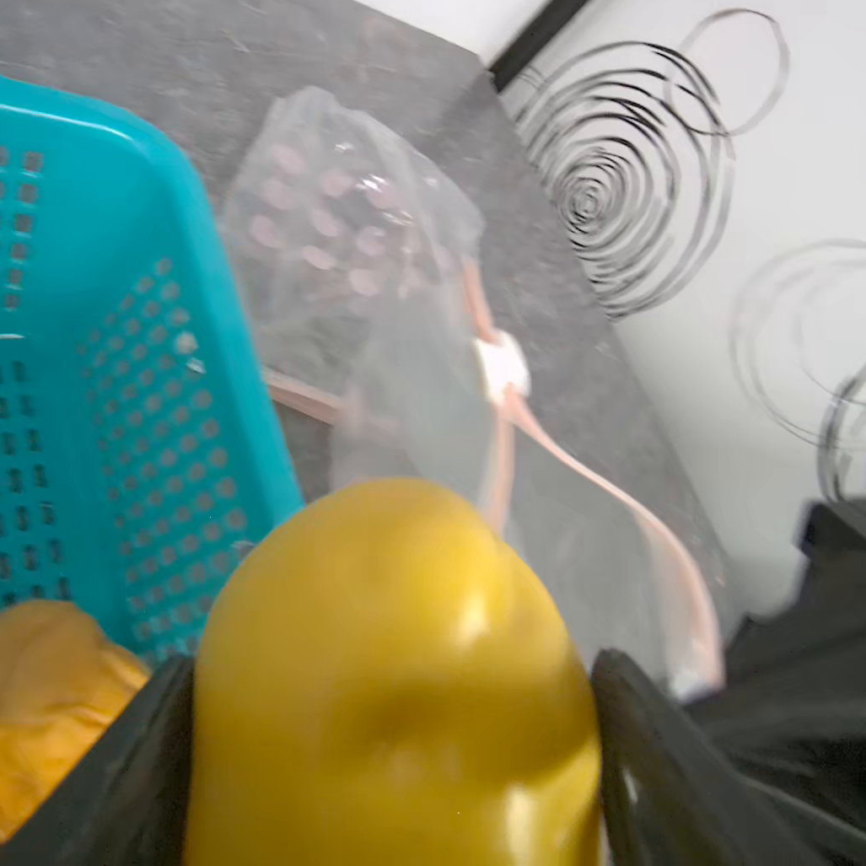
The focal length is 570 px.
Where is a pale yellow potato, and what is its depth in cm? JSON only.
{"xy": [392, 677], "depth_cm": 7.7}
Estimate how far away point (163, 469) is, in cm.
21.9
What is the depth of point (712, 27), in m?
0.636
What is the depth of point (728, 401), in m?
0.661
